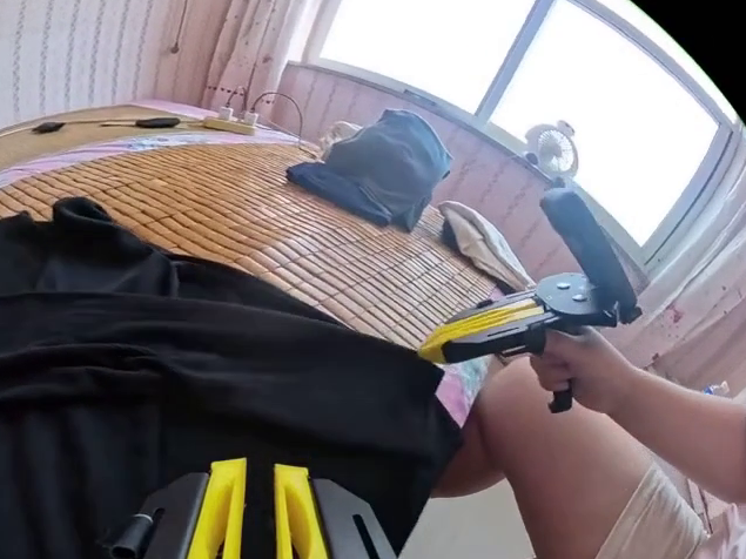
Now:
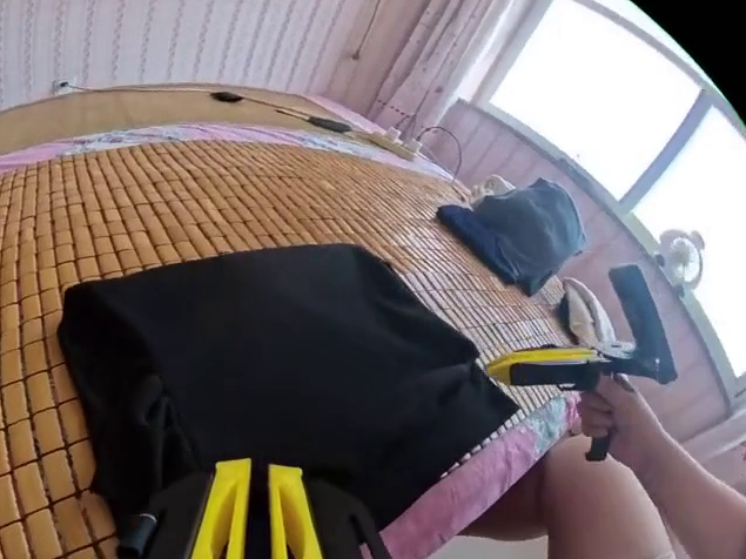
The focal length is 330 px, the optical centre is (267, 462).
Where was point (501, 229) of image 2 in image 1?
[359, 173]
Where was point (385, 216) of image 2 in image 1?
[230, 196]
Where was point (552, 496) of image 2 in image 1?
[499, 438]
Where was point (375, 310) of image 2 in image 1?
[235, 302]
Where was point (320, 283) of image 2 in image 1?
[161, 294]
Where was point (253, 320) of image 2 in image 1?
[86, 369]
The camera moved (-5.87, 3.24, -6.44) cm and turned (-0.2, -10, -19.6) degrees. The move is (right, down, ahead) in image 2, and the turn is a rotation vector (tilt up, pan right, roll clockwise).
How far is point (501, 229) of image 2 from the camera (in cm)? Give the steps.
Match in image 1: (359, 173)
Lens distortion: too large to triangulate
Estimated depth ≈ 57.6 cm
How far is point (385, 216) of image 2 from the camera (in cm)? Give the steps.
Match in image 1: (230, 196)
Lens distortion: too large to triangulate
Estimated depth ≈ 55.3 cm
